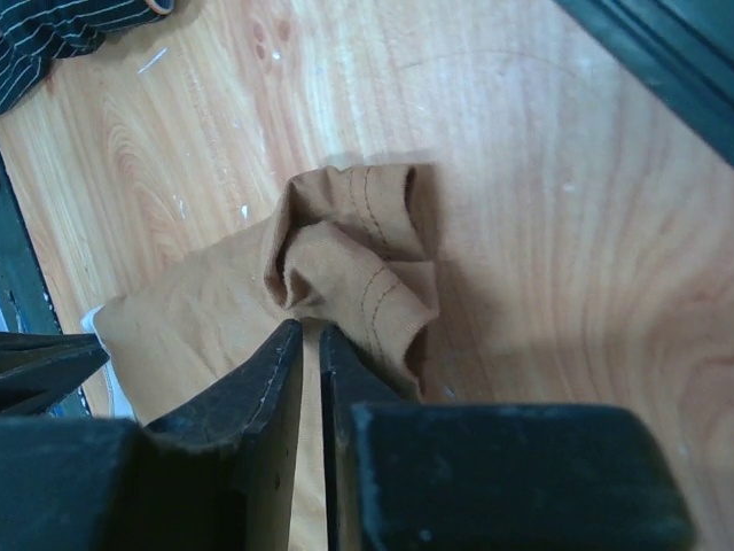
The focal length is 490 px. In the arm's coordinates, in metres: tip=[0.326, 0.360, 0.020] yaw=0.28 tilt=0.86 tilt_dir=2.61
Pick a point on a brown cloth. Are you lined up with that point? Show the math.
Brown cloth: pixel (330, 264)
Spot straight below the gripper: (325, 325)
Offset right in the image ≈ 0.014 m
Offset up in the image ≈ 0.025 m
Image right, in the arm's axes = (cos(yaw), sin(yaw)) = (cos(0.28), sin(0.28)) = (0.961, 0.276)
Image up, in the arm's axes = (-sin(yaw), cos(yaw)) = (-0.276, 0.961)
Move = offset right × image right + offset up × image up = 0.014 × (0.961, 0.276) + 0.025 × (-0.276, 0.961) = (0.007, 0.028) m
New position = tip + move = (0.326, 0.360) + (0.007, 0.028) = (0.333, 0.388) m
Distance to move = √(0.007² + 0.028²) = 0.029 m
Lined up (within 0.02 m)? 0.029 ≥ 0.02, so no
